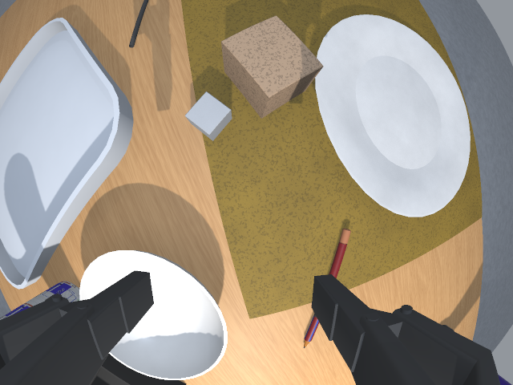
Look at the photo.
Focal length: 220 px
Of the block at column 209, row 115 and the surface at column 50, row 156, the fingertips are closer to the block at column 209, row 115.
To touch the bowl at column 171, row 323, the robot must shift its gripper 0.075 m to the left, 0.089 m down and 0.093 m forward.
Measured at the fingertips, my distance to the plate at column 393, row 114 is 0.241 m.
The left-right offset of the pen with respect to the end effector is 0.095 m to the right.
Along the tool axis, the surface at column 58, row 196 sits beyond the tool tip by 0.083 m.
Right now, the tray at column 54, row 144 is 0.259 m from the gripper tips.
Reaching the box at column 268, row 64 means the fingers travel 0.024 m to the right, 0.146 m up and 0.039 m forward.
